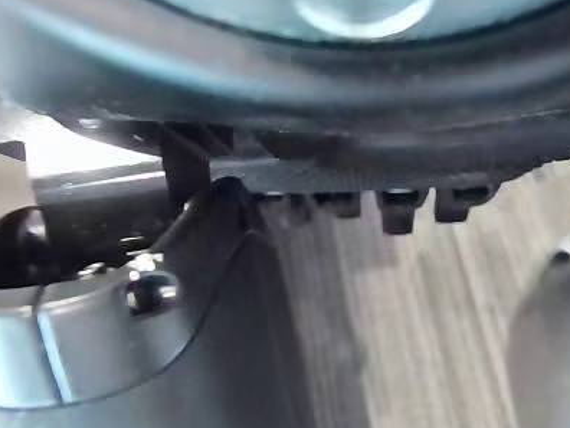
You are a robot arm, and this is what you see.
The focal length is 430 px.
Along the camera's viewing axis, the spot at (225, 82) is 4.9 centimetres out.
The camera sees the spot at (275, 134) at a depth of 6.5 centimetres.
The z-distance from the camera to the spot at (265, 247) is 7.7 centimetres.
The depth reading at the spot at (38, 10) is 4.7 centimetres.
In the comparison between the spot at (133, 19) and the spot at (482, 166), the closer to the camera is the spot at (133, 19).
